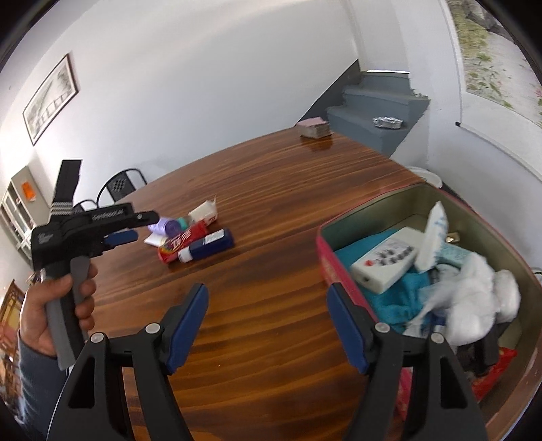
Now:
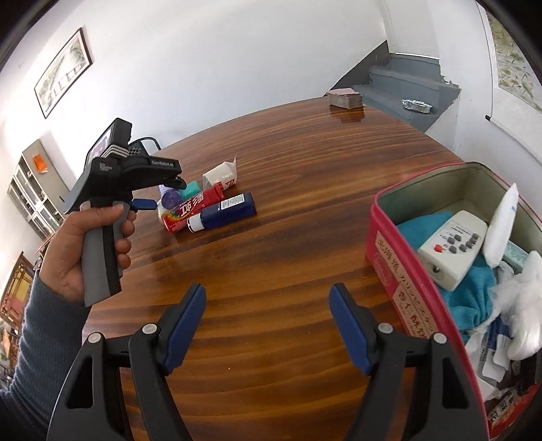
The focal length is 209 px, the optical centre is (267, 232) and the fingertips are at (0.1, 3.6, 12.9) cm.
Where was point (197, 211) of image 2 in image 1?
[186, 245]
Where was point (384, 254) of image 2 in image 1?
[328, 272]
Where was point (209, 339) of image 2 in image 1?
[202, 345]
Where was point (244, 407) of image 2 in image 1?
[232, 394]
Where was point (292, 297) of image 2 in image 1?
[265, 308]
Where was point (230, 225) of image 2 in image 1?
[213, 255]
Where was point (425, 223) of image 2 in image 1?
[367, 242]
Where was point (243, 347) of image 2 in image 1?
[229, 349]
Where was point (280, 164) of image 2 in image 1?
[254, 199]
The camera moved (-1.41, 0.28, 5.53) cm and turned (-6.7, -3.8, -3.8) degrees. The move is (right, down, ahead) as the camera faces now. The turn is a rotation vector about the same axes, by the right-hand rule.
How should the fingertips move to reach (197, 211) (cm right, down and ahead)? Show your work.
Same point in image 1: (186, 245)
Lens distortion: small
With the camera's turn undone = (186, 245) rotated by (6.7, 3.8, 3.8) degrees = (202, 216)
Shift in x = 202 - 197 = 5 px, too small to triangulate
Depth by eye: about 26.0 cm
Right of the camera: about -8.9 cm
Down from the camera: about -2.7 cm
From the fingertips = (right, down, depth) - fingertips = (-8.9, -2.7, 26.0) - (0.1, 3.6, 12.9) = (-9.0, -6.3, 13.1) cm
Between the fingers? no
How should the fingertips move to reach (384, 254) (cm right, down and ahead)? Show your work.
Same point in image 1: (328, 272)
Lens distortion: too large to triangulate
Depth by eye: about 13.3 cm
Right of the camera: about 8.5 cm
Down from the camera: about 1.6 cm
From the fingertips = (right, down, depth) - fingertips = (8.5, 1.6, 13.3) - (0.1, 3.6, 12.9) = (8.4, -2.0, 0.4) cm
Between the fingers? no
